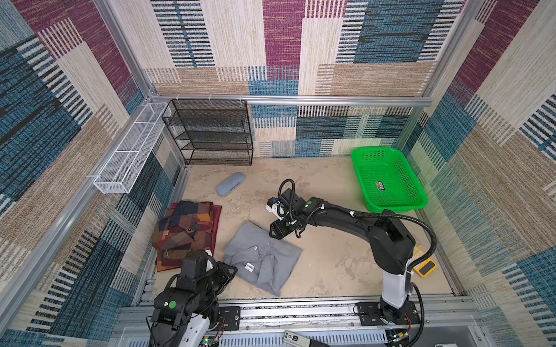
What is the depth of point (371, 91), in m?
0.976
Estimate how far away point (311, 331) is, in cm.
73.5
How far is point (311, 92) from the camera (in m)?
0.979
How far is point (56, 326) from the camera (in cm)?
54.9
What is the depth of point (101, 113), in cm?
70.7
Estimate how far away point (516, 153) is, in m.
0.616
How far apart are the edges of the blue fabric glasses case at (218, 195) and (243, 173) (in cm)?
17.6
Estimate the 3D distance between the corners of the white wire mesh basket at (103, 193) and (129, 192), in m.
0.073
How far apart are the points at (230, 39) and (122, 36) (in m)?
0.370
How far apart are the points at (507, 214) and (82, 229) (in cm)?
123.6
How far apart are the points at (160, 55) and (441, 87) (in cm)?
111.8
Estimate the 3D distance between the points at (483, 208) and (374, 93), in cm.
59.9
